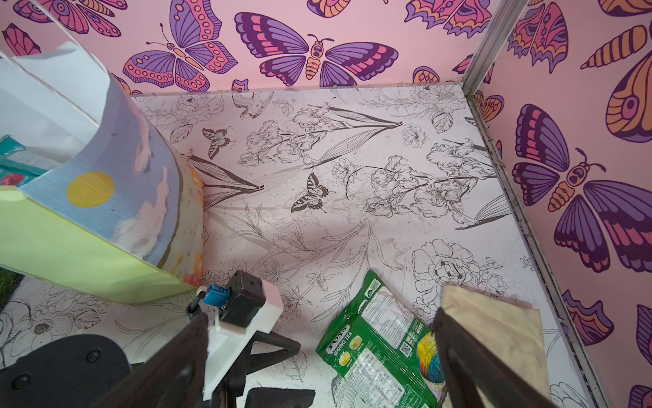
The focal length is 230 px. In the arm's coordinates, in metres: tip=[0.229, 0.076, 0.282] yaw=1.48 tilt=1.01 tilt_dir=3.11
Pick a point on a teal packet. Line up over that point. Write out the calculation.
Teal packet: at (377, 344)
Going straight down, the gripper lands at: (336, 344)
Offset right in the image ≈ 0.053 m
Offset up in the image ≈ 0.000 m
Image right, in the arm's axes = (cos(yaw), sin(yaw)) = (cos(1.48), sin(1.48)) = (0.091, 0.996)
Image up, in the arm's axes = (-sin(yaw), cos(yaw)) = (-0.996, 0.091)
Move = offset right × image right + offset up × image up = 0.053 × (0.091, 0.996) + 0.000 × (-0.996, 0.091) = (0.005, 0.053) m
Target = tip + move = (0.229, 0.076) + (0.005, 0.053) = (0.234, 0.129) m
Length of the move = √(0.005² + 0.053²) = 0.053 m
Lined up before the move (within 0.02 m)? 0.053 ≥ 0.02, so no
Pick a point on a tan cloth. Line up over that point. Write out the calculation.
Tan cloth: at (506, 326)
Going straight down, the gripper lands at: (336, 344)
Offset right in the image ≈ 0.234 m
Offset up in the image ≈ 0.022 m
Image right, in the arm's axes = (cos(yaw), sin(yaw)) = (cos(1.48), sin(1.48)) = (0.091, 0.996)
Image up, in the arm's axes = (-sin(yaw), cos(yaw)) = (-0.996, 0.091)
Move = offset right × image right + offset up × image up = 0.234 × (0.091, 0.996) + 0.022 × (-0.996, 0.091) = (-0.001, 0.235) m
Target = tip + move = (0.229, 0.076) + (-0.001, 0.235) = (0.228, 0.311) m
Length of the move = √((-0.001)² + 0.235²) = 0.235 m
Lined up before the move (within 0.02 m)? 0.235 ≥ 0.02, so no
